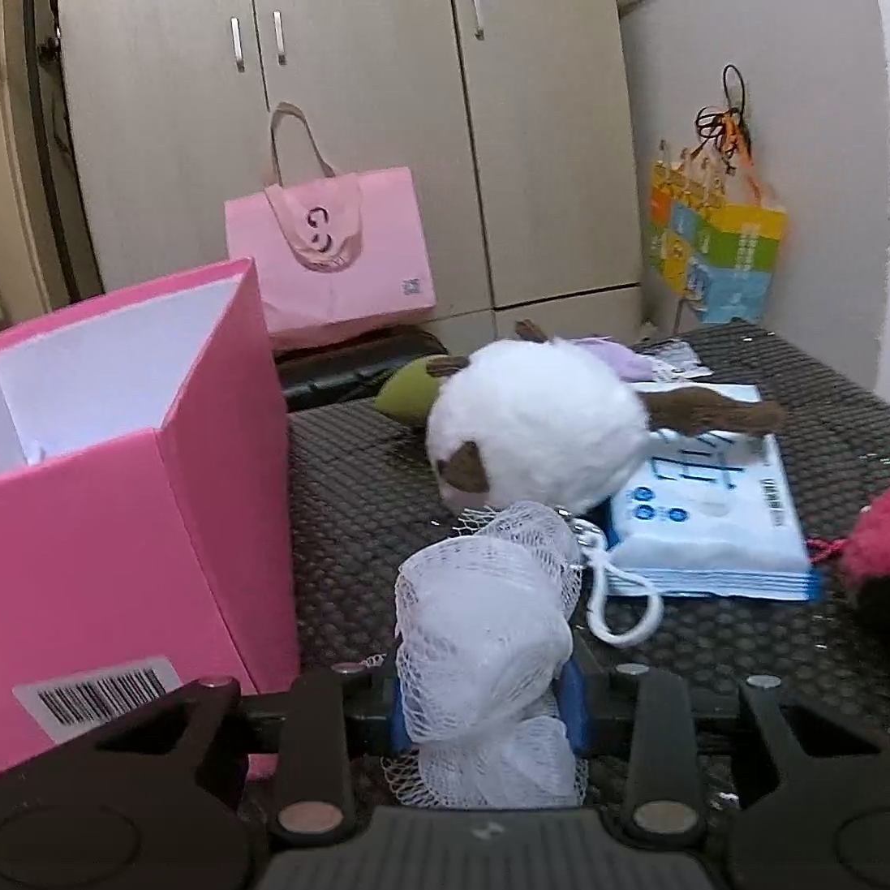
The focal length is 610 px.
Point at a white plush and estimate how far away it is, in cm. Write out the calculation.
Position in the image: (559, 430)
Endpoints: (428, 420), (648, 429)
Apparent span = √((648 - 428)² + (429 - 420)²) = 220 px
Real span ≈ 8.3 cm
Distance = focal length × real span / apparent span = 610 × 8.3 / 220 = 23.0 cm
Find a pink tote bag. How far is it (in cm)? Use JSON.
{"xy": [338, 247], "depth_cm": 87.7}
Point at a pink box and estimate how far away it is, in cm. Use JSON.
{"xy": [59, 536], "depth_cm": 10.2}
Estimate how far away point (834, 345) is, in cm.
73.3
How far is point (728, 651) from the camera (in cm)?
18.3
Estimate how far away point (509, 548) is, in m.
0.142
